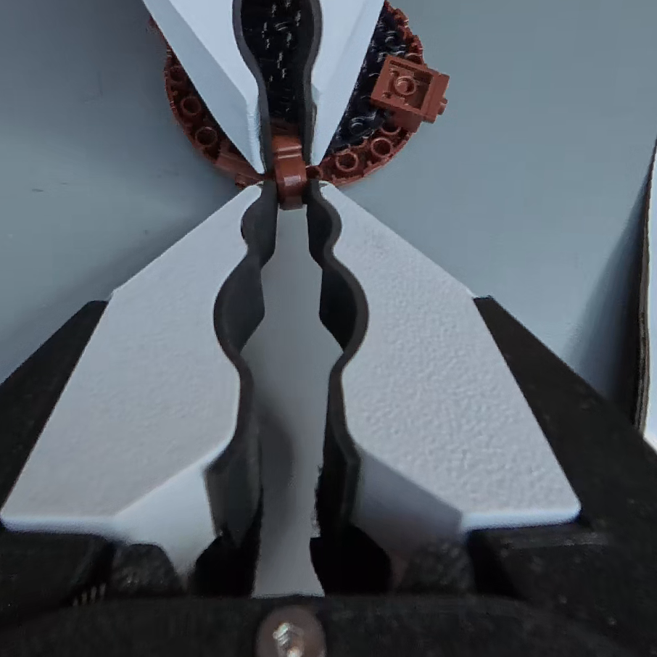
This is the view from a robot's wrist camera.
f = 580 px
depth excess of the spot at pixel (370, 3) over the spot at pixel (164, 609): 62 mm
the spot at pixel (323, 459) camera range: 158 mm
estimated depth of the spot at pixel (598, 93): 189 mm
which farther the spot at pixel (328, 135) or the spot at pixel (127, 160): the spot at pixel (127, 160)
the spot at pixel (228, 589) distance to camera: 151 mm
